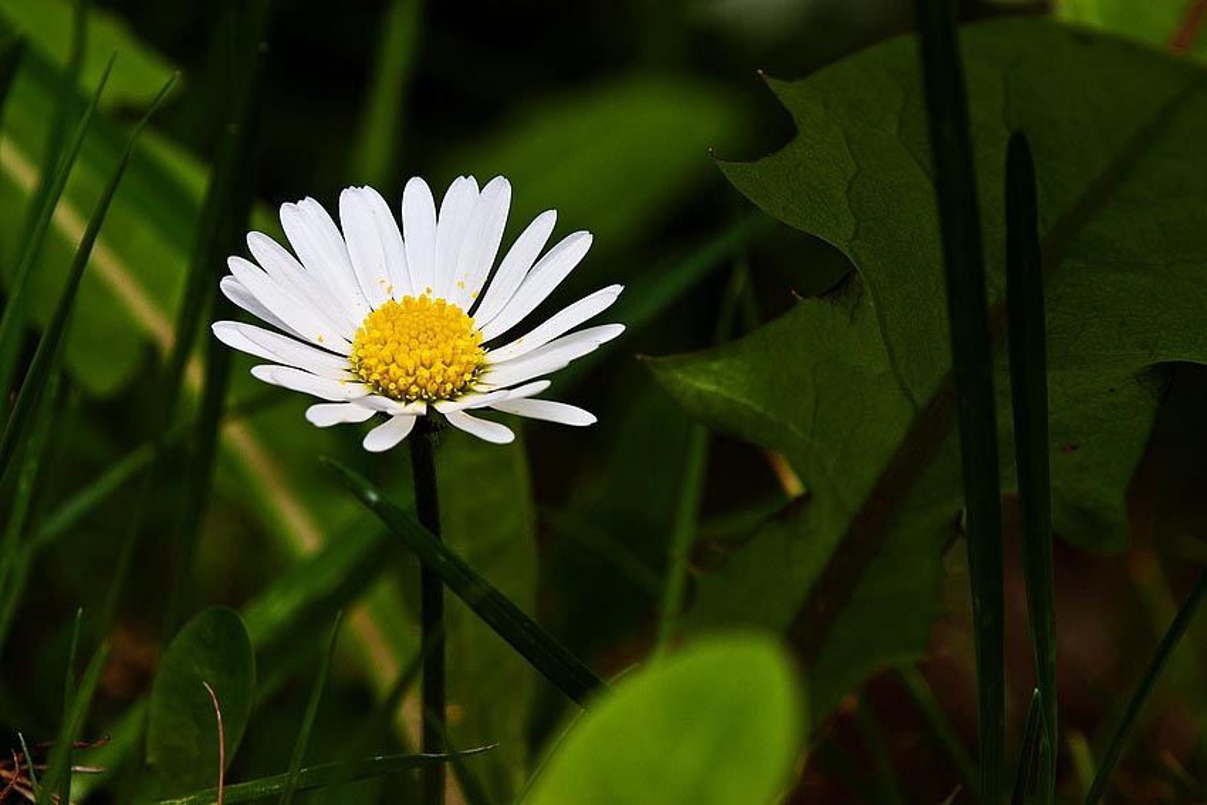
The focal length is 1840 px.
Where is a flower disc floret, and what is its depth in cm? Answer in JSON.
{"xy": [418, 349], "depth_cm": 10.1}
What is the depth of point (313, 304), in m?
0.105
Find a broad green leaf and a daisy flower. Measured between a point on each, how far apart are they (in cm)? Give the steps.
Broad green leaf: pixel (193, 704), depth ~ 10.7 cm
Daisy flower: pixel (412, 310), depth ~ 10.5 cm
Gap in the image plane ~ 2.6 cm
Depth gap = 10.7 - 10.5 = 0.2 cm
Distance = sqrt(gap in the image plane**2 + depth gap**2) = sqrt(2.6**2 + 0.2**2) = 2.6 cm
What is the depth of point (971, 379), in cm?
9.1
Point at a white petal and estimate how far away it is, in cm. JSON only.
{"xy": [550, 357], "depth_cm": 9.9}
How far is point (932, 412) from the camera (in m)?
0.115
